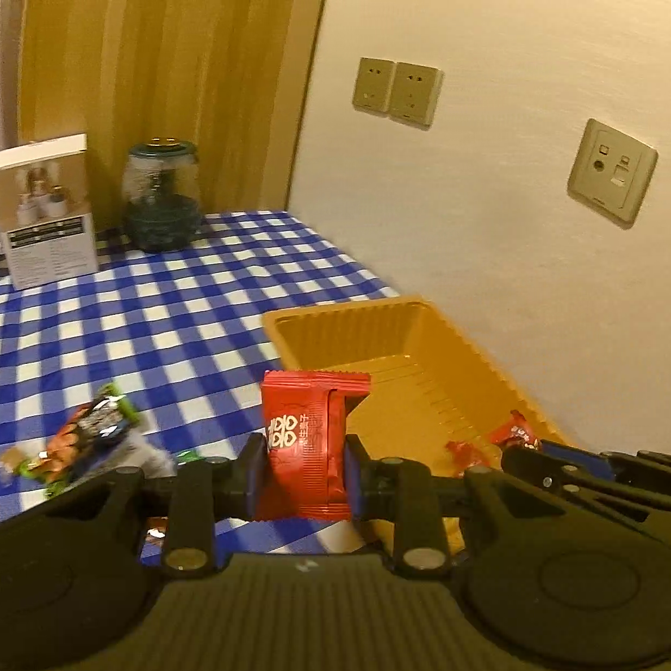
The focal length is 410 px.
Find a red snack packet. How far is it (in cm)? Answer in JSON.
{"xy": [308, 435], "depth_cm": 14.3}
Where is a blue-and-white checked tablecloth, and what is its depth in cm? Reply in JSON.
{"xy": [44, 338], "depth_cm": 40.3}
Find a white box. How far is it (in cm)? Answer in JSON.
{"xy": [44, 212], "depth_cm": 42.6}
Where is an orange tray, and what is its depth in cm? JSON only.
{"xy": [344, 320], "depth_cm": 42.4}
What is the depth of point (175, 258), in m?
0.58
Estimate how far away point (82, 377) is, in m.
0.37
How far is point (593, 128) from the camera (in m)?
0.29
